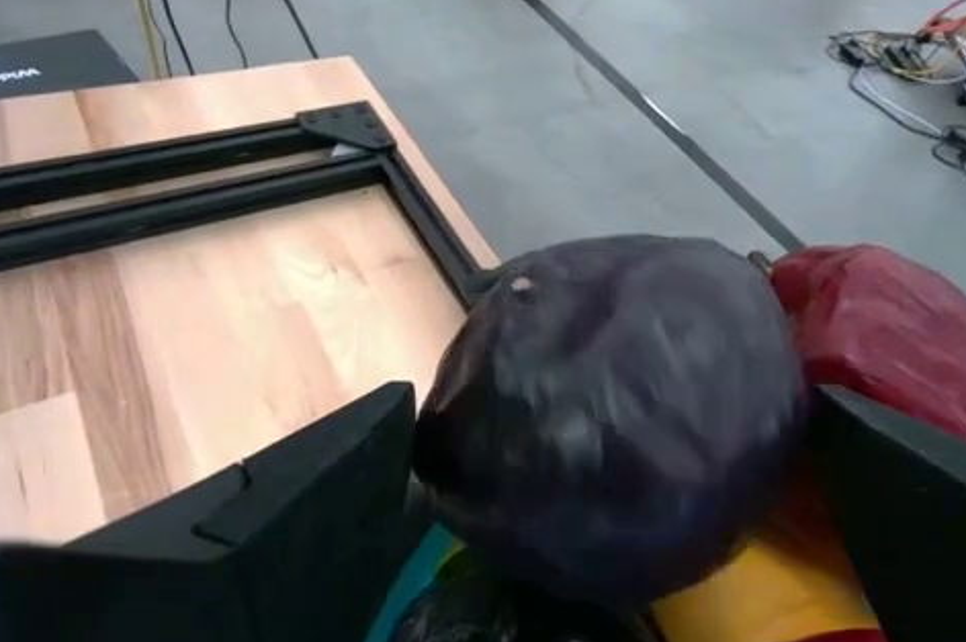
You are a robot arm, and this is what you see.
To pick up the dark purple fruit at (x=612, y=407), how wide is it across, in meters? About 0.053 m.
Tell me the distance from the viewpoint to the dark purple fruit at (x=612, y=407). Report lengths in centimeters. About 8.8 cm.
